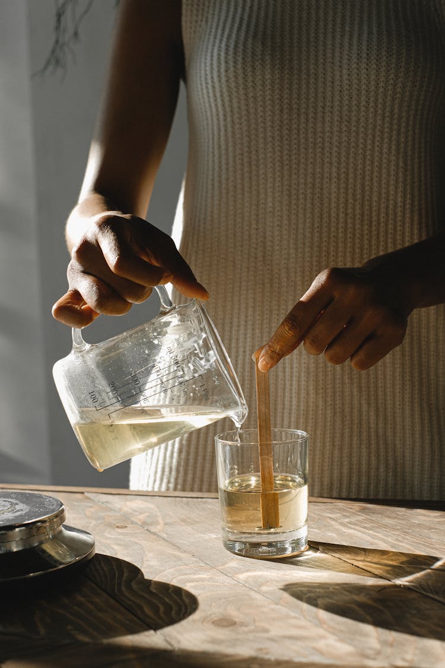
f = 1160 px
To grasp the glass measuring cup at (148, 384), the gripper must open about 9.4 cm.
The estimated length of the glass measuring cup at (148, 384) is 14.0 cm.
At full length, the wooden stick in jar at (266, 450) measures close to 14.0 cm.
